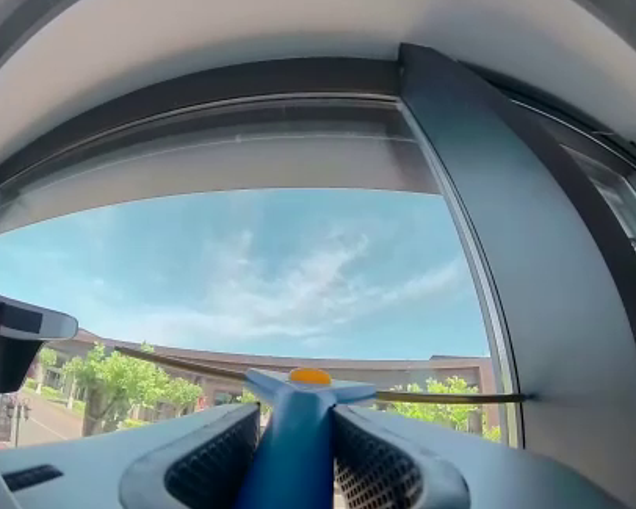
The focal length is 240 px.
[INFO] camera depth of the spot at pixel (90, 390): 14.2 in
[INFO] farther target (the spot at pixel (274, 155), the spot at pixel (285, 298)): the spot at pixel (274, 155)
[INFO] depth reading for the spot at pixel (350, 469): 2.7 in
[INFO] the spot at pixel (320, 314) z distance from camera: 17.6 in
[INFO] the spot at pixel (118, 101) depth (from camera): 19.0 in
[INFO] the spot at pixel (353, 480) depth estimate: 2.6 in
